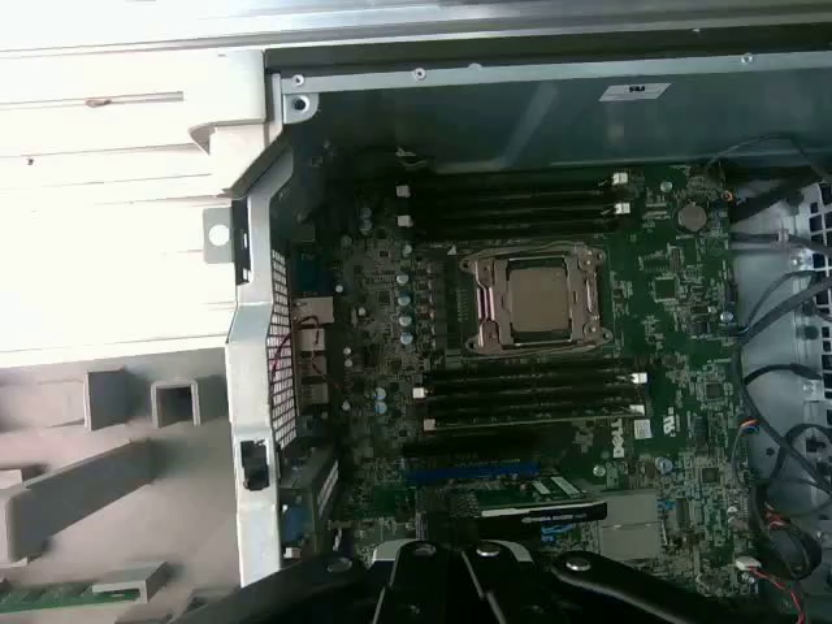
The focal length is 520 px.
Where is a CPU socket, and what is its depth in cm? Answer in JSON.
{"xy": [536, 291], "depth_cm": 35.1}
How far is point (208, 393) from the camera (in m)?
0.34
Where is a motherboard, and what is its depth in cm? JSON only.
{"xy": [518, 380], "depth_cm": 35.4}
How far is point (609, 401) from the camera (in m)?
0.35
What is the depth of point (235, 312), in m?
0.21
